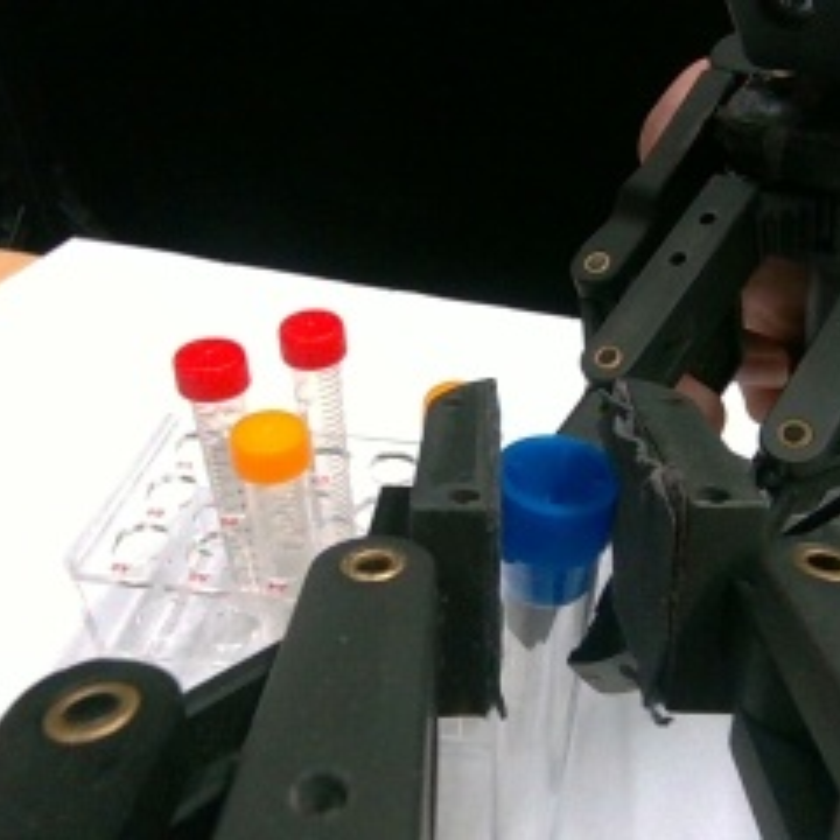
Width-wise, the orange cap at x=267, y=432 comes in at 2.0 cm.
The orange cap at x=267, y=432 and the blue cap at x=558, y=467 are 13.0 cm apart.
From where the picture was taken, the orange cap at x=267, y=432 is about 20.6 cm away.
